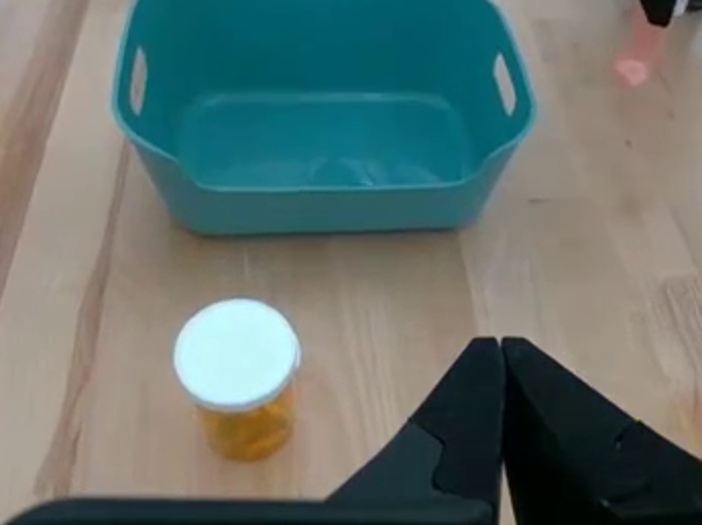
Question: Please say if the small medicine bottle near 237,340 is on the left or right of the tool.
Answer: left

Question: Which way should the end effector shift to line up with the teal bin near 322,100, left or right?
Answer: left

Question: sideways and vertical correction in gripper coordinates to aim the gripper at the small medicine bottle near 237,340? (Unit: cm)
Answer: left 8.4cm, down 6.4cm

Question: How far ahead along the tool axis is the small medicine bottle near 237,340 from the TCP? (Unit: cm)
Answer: 12.4cm

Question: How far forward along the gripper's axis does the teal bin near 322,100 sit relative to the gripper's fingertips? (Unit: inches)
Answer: 13.5in

